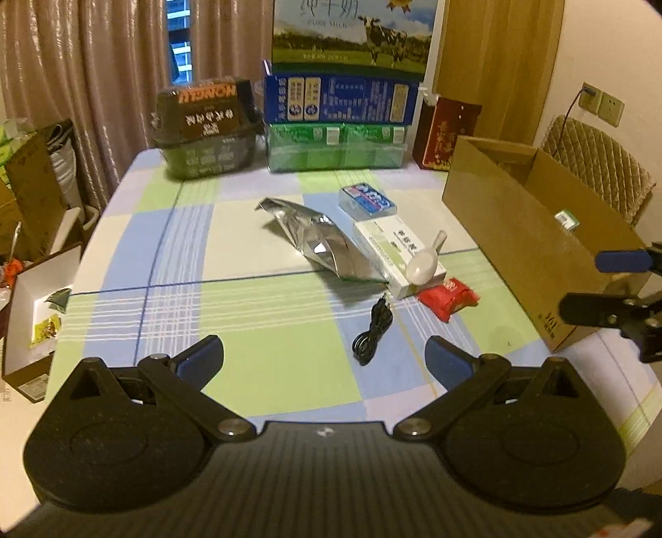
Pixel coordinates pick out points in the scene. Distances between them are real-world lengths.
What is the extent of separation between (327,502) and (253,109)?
0.559 meters

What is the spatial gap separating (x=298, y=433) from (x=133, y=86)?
1.603 metres

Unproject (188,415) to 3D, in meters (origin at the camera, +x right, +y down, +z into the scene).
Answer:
(-0.033, 0.036, 0.063)

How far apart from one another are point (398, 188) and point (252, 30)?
3.824 ft

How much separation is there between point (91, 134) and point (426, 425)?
5.494 ft

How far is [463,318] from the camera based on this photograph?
0.337 meters

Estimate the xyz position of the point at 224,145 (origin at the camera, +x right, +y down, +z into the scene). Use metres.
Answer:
(-0.176, -0.207, 0.489)

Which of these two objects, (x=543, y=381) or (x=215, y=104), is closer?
(x=543, y=381)

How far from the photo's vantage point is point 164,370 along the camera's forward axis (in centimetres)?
8.2

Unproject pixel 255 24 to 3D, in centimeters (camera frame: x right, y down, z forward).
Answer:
(-31.5, -108.9, 106.7)

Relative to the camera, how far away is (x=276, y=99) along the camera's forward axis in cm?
45.9

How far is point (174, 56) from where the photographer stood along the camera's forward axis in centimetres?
104.7

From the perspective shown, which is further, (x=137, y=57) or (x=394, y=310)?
(x=137, y=57)

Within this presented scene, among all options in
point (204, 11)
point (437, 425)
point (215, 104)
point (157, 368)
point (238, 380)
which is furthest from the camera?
point (204, 11)

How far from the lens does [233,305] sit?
33.3cm

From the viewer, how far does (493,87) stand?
2.324 feet

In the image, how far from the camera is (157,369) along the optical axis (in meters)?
0.082

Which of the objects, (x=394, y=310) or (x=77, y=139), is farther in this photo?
(x=77, y=139)

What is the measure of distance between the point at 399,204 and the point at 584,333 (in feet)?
1.163

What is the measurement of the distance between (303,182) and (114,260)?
13.32 inches

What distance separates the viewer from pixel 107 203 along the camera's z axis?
51.83 inches

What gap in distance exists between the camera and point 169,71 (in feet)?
3.496

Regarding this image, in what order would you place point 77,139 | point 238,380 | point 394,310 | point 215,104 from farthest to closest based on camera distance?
point 77,139 → point 215,104 → point 394,310 → point 238,380
